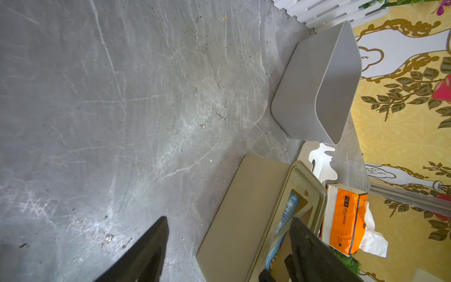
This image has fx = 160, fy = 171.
Estimate how far from the lens the grey bin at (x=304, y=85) is.

25.5 cm.

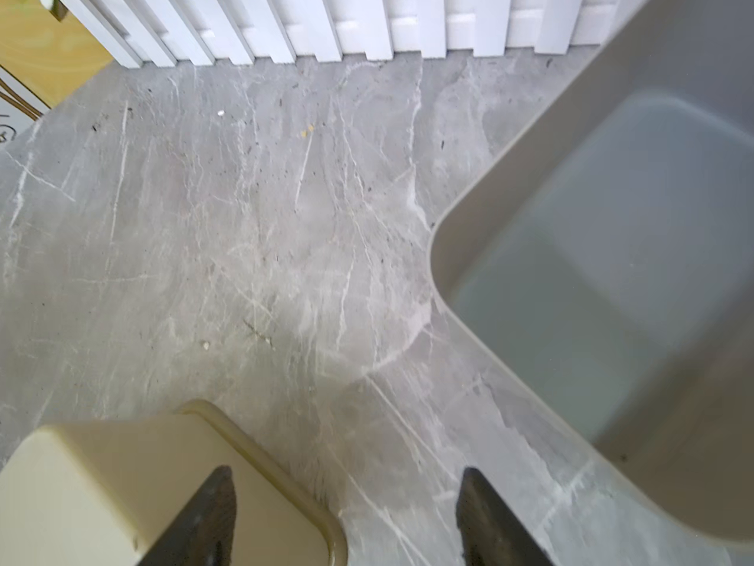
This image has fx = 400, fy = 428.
Estimate how far from the lens the tissue box at (x=104, y=506) is.

13.7 cm.

